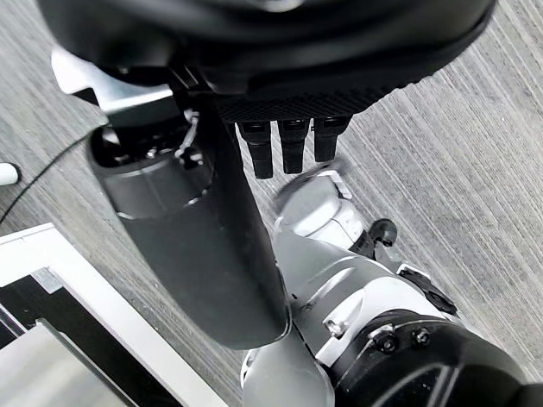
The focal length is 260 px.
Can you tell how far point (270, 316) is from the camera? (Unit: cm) It's about 9.1 cm away.
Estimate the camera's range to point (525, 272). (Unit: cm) It's 64.2 cm away.
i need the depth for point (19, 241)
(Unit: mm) Its depth is about 635 mm.
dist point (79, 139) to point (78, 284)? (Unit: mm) About 384 mm apart.
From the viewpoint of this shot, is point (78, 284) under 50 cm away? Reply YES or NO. NO
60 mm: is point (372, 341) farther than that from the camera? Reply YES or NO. YES
